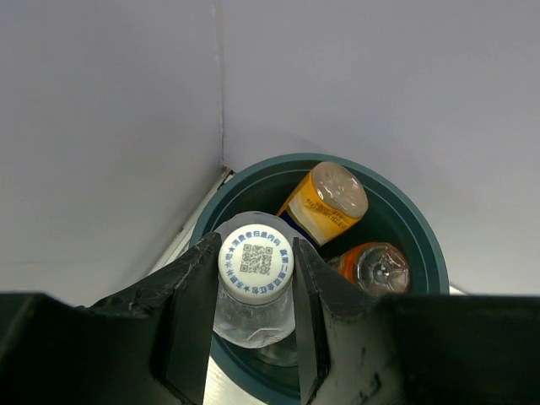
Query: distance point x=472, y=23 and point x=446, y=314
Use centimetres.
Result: 29.1
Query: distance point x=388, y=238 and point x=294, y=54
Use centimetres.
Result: 22.1
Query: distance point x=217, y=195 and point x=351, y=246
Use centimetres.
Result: 17.8
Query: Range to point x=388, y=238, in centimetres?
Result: 35.0
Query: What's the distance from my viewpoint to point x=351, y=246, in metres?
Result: 0.390
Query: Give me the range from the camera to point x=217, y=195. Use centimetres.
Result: 30.2
